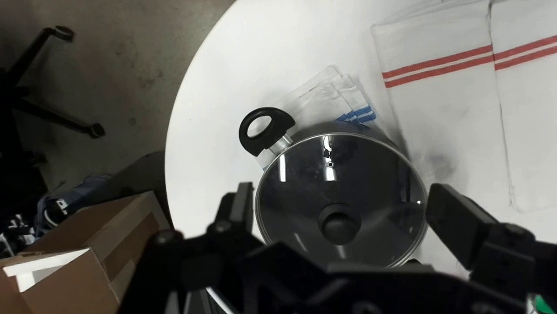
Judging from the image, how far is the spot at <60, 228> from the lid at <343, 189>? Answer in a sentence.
Measured point to point, the spot at <60, 228> and the lid at <343, 189> are 825 mm apart.
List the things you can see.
A lidded pot, white cloths with stripes, a white table, a cardboard box, a black chair base and a black gripper.
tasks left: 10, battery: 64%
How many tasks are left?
10 tasks
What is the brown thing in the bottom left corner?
It is an open cardboard box.
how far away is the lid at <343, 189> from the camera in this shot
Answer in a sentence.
Looking through the camera, the lid at <343, 189> is about 438 mm away.
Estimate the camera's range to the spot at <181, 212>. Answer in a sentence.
The spot at <181, 212> sits 653 mm from the camera.
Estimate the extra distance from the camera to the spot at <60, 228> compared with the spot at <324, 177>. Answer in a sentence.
The difference in camera distance, the spot at <60, 228> minus the spot at <324, 177>, is 435 mm.
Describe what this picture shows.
A robot gripper is over a pot with a dark glass lid on a white table, with striped white cloths beside it and a cardboard box on the floor.
